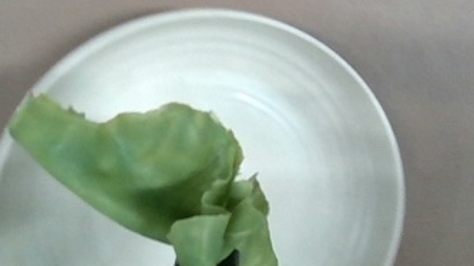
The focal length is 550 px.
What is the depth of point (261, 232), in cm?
15.6
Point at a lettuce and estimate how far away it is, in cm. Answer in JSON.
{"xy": [157, 171], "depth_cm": 15.5}
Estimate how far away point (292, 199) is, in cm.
28.5
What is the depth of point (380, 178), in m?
0.283
